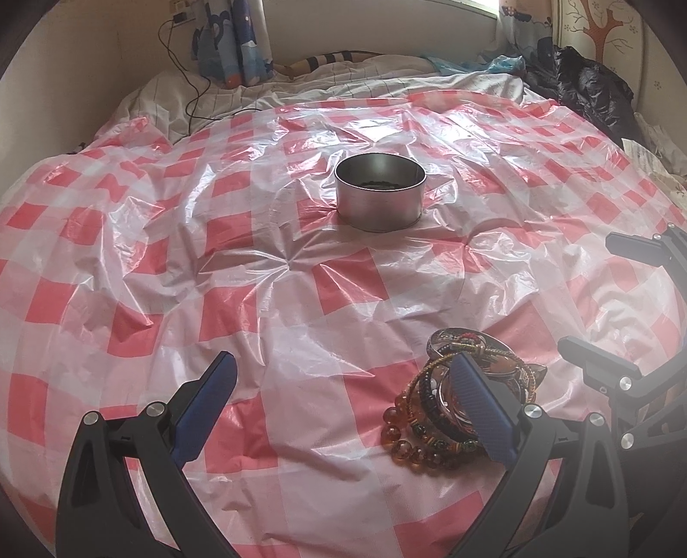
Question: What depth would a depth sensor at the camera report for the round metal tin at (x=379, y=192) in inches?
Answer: Approx. 9.3 inches.

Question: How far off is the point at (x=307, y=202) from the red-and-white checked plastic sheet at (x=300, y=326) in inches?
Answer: Approx. 6.3 inches.

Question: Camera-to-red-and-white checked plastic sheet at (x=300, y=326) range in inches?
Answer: Approx. 8.0 inches.

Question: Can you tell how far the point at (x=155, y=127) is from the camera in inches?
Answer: Approx. 18.4 inches.

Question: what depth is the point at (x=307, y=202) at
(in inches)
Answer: Approx. 11.9 inches.

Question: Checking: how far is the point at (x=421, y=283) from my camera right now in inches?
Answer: Approx. 8.5 inches.

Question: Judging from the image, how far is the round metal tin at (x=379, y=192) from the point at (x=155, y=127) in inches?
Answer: Approx. 25.1 inches.

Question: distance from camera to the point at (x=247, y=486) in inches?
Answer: Approx. 4.6 inches.

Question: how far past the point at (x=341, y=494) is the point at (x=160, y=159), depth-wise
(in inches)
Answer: Approx. 13.4 inches.

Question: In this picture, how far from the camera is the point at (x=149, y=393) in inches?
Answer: Approx. 6.0 inches.

